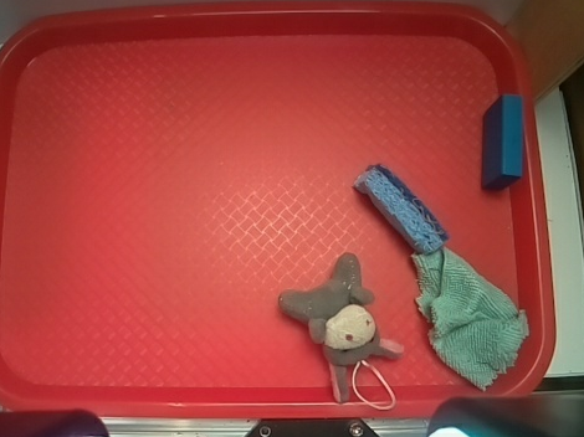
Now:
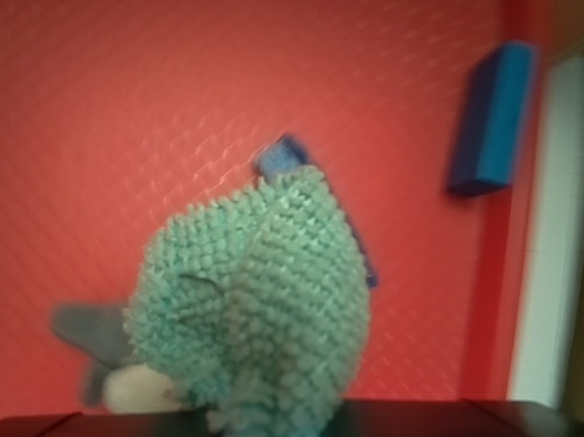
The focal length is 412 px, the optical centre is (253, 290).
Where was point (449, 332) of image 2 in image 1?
[502, 279]
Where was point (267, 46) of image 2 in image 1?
[357, 120]
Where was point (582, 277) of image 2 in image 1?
out of view
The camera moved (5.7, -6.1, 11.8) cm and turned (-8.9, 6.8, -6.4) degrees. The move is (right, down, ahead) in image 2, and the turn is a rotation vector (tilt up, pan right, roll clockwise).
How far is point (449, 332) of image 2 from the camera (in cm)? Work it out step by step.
In image 1: (502, 279)
Lens distortion: too large to triangulate
Depth by eye ~ 21.3 cm
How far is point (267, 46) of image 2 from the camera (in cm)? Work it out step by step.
In image 1: (357, 120)
Lens distortion: too large to triangulate
Depth by eye ~ 19.4 cm
